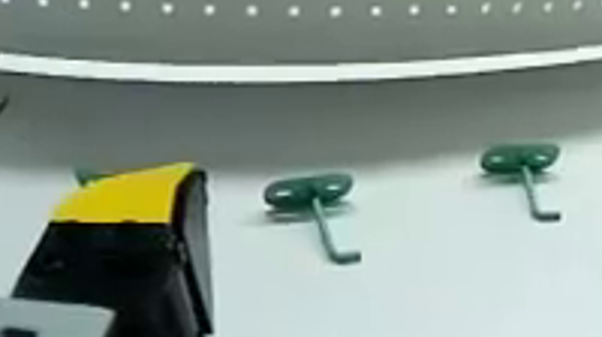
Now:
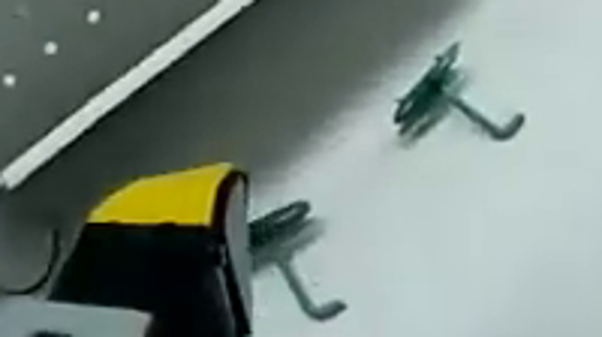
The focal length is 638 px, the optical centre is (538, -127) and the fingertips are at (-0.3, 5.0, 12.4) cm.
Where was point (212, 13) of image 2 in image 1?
[206, 69]
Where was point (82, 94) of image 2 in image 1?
[86, 52]
